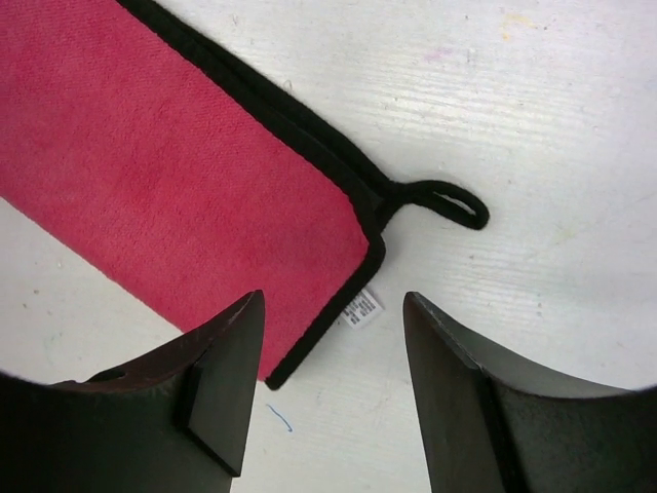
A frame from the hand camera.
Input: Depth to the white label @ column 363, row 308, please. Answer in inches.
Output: About 9.0 inches.
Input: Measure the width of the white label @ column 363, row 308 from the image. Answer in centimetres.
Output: About 2.1 centimetres.
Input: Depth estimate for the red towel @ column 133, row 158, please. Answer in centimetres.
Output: About 22.6 centimetres.
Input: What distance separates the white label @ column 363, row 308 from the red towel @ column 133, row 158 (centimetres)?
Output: About 15.5 centimetres.
